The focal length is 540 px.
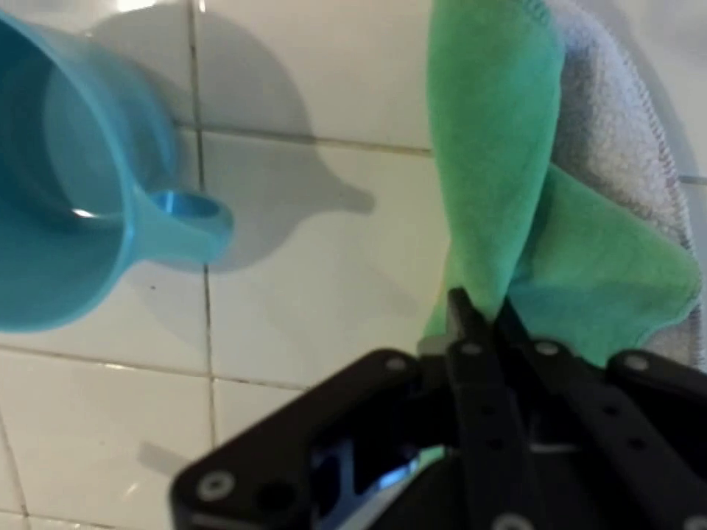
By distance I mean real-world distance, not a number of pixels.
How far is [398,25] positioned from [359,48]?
1.5 centimetres

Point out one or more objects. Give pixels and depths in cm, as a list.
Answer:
- green towel [496, 148]: 14.6 cm
- pale grey cloth [621, 117]: 16.9 cm
- blue cup [34, 169]: 21.4 cm

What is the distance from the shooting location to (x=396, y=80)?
0.186 meters

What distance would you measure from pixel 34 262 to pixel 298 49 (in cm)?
11.9

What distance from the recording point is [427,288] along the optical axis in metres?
0.216

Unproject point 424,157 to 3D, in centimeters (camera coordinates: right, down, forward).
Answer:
(2.6, -3.9, 19.5)

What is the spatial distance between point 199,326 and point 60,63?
12.9 cm

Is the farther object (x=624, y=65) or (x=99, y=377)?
(x=99, y=377)

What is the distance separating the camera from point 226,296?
23.2 centimetres

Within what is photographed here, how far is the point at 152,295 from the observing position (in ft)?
0.779

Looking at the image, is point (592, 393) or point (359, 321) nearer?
point (592, 393)

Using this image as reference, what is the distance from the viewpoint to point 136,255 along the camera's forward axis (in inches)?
6.13

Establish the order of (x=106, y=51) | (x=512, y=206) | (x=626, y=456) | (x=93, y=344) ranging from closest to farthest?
(x=626, y=456) < (x=512, y=206) < (x=106, y=51) < (x=93, y=344)

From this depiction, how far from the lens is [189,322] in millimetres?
240

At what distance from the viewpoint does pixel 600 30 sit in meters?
0.165

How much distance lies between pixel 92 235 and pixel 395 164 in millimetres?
120

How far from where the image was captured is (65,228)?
0.215m

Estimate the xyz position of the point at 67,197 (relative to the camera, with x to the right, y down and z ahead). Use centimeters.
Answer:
(-11.1, -2.6, 21.8)
